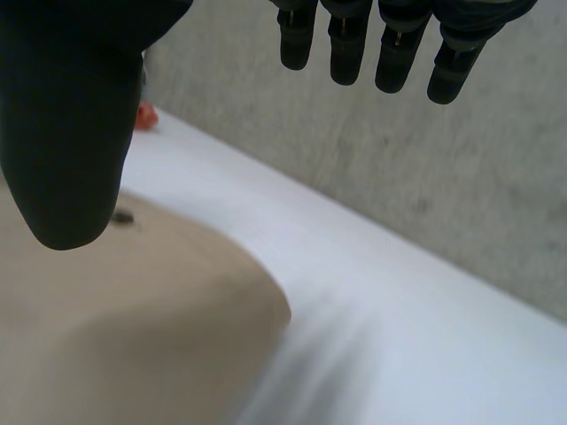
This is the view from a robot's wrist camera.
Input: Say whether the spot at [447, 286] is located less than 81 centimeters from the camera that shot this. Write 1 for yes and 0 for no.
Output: 1
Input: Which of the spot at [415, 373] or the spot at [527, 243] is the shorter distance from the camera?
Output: the spot at [415, 373]
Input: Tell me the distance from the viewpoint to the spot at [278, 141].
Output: roughly 76.5 centimeters
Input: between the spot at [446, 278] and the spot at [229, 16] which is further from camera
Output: the spot at [229, 16]
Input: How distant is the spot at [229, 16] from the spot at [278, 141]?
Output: roughly 30.5 centimeters
